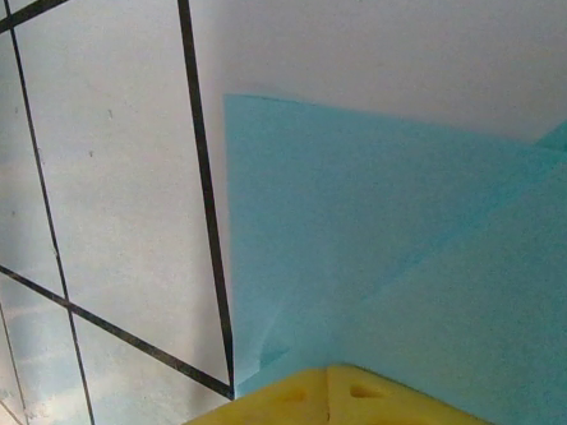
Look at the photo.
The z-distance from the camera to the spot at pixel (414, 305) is 0.076 m.
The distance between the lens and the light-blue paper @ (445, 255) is 0.070 m.
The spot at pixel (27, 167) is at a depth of 0.190 m.
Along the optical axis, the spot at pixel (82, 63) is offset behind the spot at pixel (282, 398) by 0.059 m.
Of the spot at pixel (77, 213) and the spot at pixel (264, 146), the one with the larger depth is the spot at pixel (77, 213).
